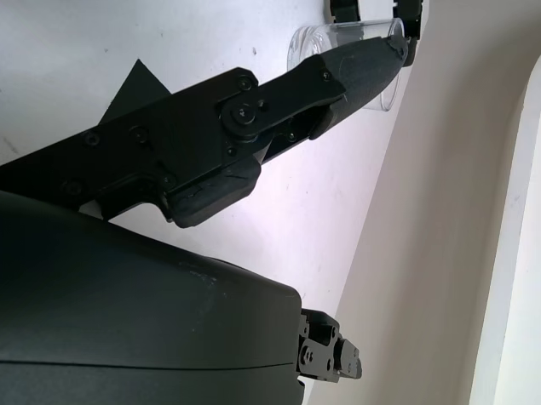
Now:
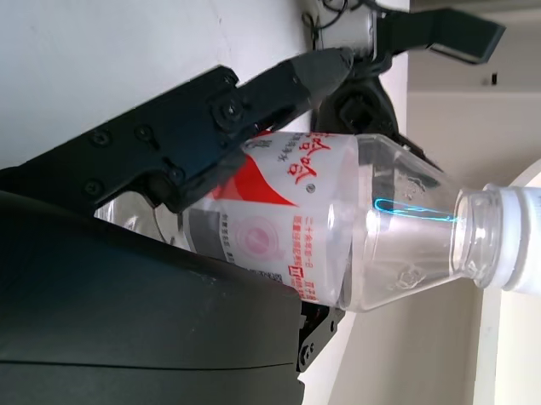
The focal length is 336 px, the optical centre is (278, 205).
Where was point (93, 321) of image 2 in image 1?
on the gripper
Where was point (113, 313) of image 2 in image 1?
on the gripper
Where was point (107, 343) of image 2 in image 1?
on the gripper
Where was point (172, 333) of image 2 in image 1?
on the gripper
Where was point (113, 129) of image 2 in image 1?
on the gripper
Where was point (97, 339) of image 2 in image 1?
on the gripper
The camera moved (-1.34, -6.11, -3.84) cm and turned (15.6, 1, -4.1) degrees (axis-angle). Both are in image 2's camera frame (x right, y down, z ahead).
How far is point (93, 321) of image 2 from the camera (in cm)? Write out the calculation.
Same point in image 1: it moves with the camera, so can't triangulate
Depth by eye ≈ 5.2 cm
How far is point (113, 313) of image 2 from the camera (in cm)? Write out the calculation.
Same point in image 1: it moves with the camera, so can't triangulate
Depth by eye ≈ 5.4 cm
